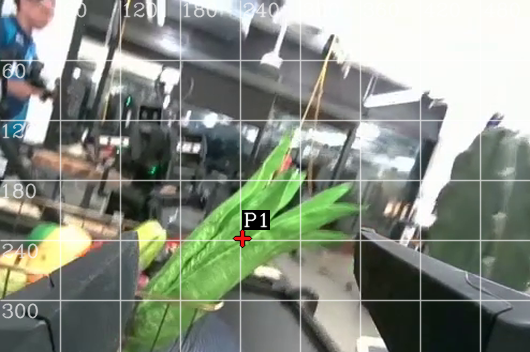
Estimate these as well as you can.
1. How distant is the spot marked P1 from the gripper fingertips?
Looks like 20.4cm.
